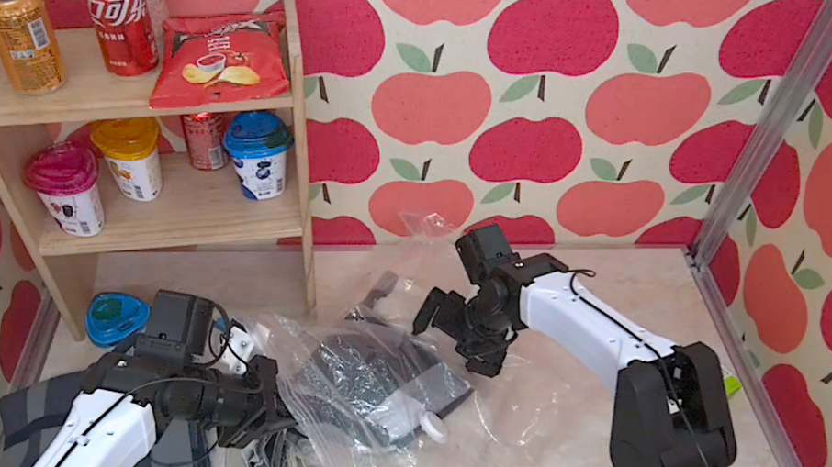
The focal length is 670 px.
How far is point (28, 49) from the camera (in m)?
0.75
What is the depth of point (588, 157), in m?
1.13
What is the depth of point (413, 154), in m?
1.12
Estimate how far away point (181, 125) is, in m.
0.98
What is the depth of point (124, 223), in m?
0.98
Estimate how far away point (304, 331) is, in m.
0.85
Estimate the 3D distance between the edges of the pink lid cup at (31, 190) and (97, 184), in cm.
8.5
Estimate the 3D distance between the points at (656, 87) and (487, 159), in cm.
27.3
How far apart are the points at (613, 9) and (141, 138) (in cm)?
68.7
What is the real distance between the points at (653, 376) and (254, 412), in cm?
38.3
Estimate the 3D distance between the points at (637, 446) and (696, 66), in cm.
68.7
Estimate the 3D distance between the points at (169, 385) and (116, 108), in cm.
37.3
